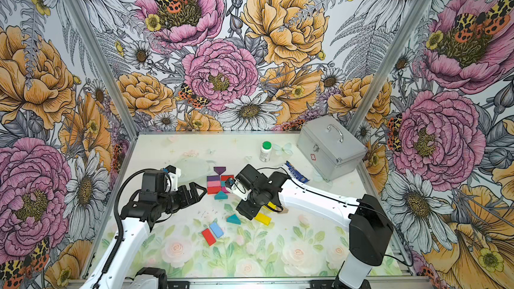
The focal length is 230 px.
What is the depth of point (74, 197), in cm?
81.0
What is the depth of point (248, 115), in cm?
119.7
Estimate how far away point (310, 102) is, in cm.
113.4
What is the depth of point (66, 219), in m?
0.763
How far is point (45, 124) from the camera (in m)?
0.680
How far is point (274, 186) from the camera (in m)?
0.599
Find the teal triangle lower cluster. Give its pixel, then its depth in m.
(220, 195), 0.975 m
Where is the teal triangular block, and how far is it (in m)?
(233, 218), 0.911 m
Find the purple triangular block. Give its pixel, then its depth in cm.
(219, 170), 107.1 cm
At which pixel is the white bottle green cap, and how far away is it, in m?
(264, 155), 1.077 m
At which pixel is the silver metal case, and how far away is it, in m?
(320, 141), 0.993 m
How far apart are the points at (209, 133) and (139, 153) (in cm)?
38.6
